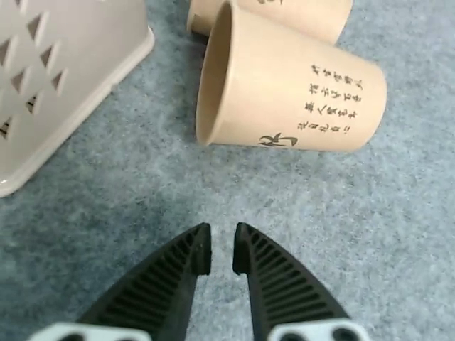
The paper cup located at [279, 88] — how wide is it in reality?
about 5.6 cm

The paper cup located at [279, 88] — real length?
about 10.3 cm

